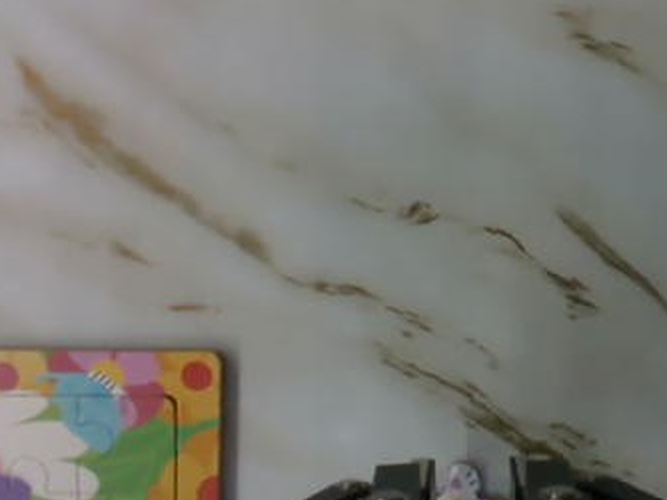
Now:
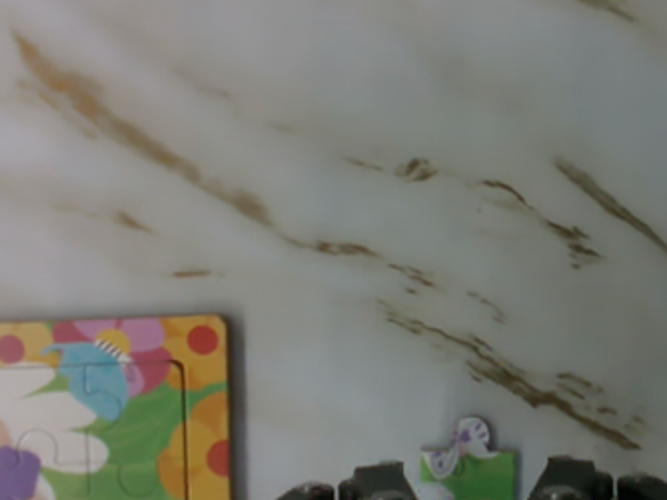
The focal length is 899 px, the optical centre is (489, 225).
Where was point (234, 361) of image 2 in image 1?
[228, 398]
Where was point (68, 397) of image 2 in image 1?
[61, 426]
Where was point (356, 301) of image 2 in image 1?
[352, 342]
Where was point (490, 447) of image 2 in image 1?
[480, 495]
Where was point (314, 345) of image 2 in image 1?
[308, 384]
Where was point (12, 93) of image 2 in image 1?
[14, 118]
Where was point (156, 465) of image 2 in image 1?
[146, 498]
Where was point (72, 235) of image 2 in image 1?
[70, 263]
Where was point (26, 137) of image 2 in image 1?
[26, 163]
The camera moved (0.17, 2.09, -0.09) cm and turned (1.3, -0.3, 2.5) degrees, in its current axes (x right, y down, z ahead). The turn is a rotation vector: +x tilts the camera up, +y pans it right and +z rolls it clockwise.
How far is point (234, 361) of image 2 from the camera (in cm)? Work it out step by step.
Same point in image 1: (228, 398)
Lens distortion: small
With the camera's turn undone = (228, 398) rotated by (-1.3, 0.3, -2.5) degrees = (240, 430)
Disparity in y = 430 - 361 = 69 px
Pixels from centre = 430 - 225 = 205 px
Depth = (focal length * move down - pixels from centre * move ahead) / disparity = (899 * 2.09 - 205 * (-0.09)) / 69 = (1878.91 - (-18.45)) / 69 = 1897.36 / 69 = 27.5 cm
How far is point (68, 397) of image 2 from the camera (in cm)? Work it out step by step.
Same point in image 1: (61, 426)
Lens distortion: small
With the camera's turn undone = (61, 426) rotated by (-1.3, 0.3, -2.5) degrees = (74, 465)
Disparity in y = 465 - 397 = 68 px
Pixels from centre = 465 - 225 = 240 px
Depth = (focal length * move down - pixels from centre * move ahead) / disparity = (899 * 2.09 - 240 * (-0.09)) / 68 = (1878.91 - (-21.6)) / 68 = 1900.51 / 68 = 27.9 cm
